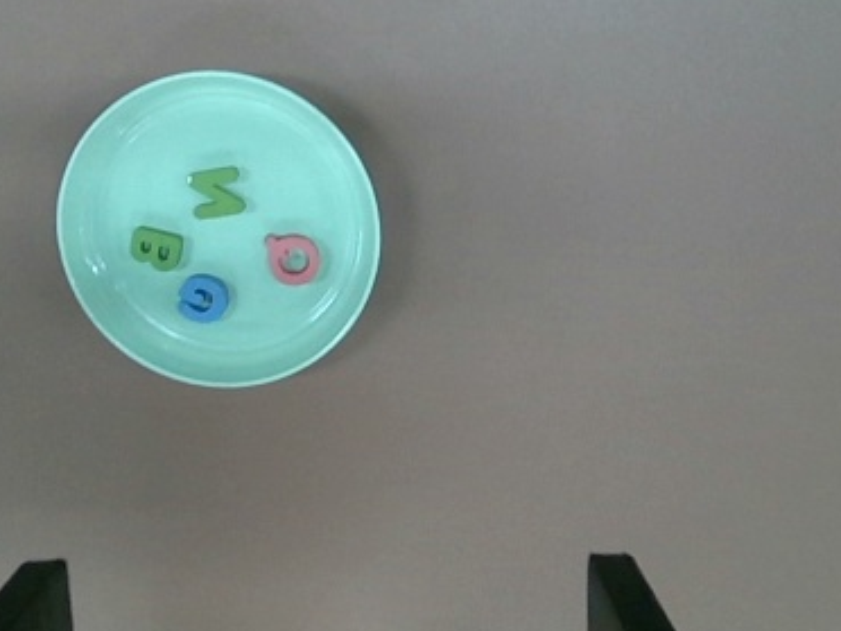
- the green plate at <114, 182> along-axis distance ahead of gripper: 15.5 inches.
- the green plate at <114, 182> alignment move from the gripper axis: Left: 6.1 inches, up: 2.3 inches.
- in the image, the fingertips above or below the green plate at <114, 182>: Below.
